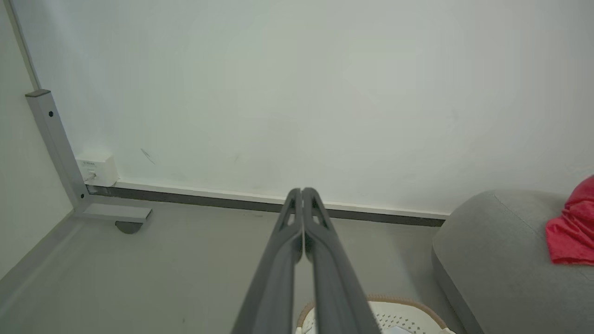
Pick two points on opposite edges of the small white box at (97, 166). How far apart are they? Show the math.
Actual size ≈ 9.8 cm
Endpoints: (97, 152), (97, 185)
Size in pixels = 185 - 152 = 33 px
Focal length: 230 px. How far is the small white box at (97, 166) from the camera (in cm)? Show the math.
Distance from the camera = focal length · actual size / size in pixels = 230 · 9.8 / 33 = 68.3 cm
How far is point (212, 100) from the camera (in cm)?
59.7
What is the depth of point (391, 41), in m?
0.55
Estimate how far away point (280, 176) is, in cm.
74.3
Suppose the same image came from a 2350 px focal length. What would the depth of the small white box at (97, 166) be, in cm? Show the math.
Distance from the camera = focal length · actual size / size in pixels = 2350 · 9.8 / 33 = 697.9 cm
